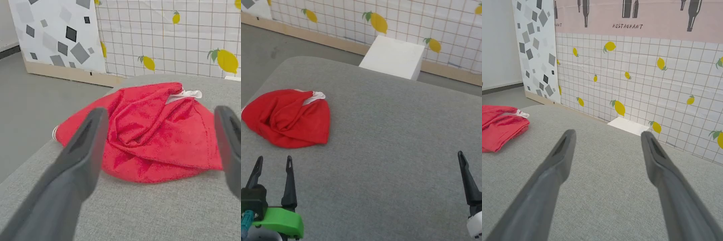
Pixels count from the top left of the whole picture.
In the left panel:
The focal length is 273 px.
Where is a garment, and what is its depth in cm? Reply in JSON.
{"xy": [152, 137], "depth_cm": 33.9}
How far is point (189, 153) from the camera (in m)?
0.31
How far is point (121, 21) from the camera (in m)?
1.16
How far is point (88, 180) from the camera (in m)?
0.09
